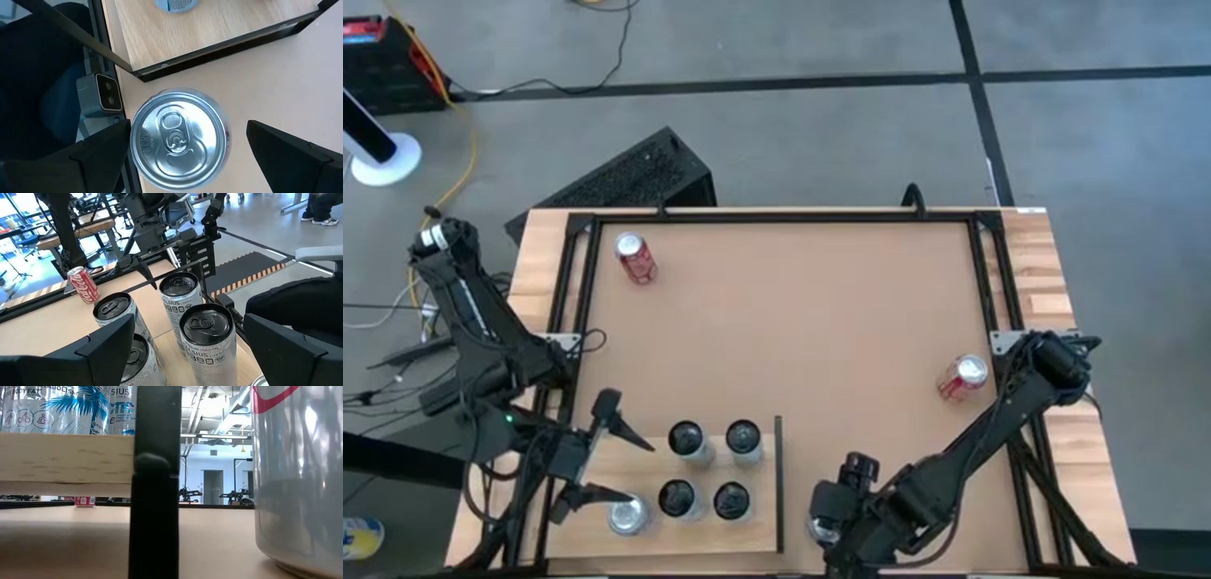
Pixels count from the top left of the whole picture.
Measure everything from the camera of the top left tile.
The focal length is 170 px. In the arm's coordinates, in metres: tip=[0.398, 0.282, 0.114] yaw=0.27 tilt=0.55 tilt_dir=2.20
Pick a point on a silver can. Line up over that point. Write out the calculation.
Silver can: pixel (179, 140)
Going straight down, the gripper lands at: (189, 127)
Error right in the image ≈ -0.004 m
Error up in the image ≈ -0.007 m
Image right, in the arm's axes = (cos(yaw), sin(yaw)) = (cos(0.27), sin(0.27)) = (0.964, 0.267)
Image up, in the arm's axes = (-sin(yaw), cos(yaw)) = (-0.267, 0.964)
Move = error right × image right + error up × image up = -0.004 × (0.964, 0.267) + (-0.007) × (-0.267, 0.964) = (-0.002, -0.008) m
Goal = tip + move = (0.398, 0.282) + (-0.002, -0.008) = (0.396, 0.274) m
Length of the move = √((-0.002)² + (-0.008)²) = 0.008 m
Lined up before the move (within 0.02 m)? 0.008 < 0.02, so yes
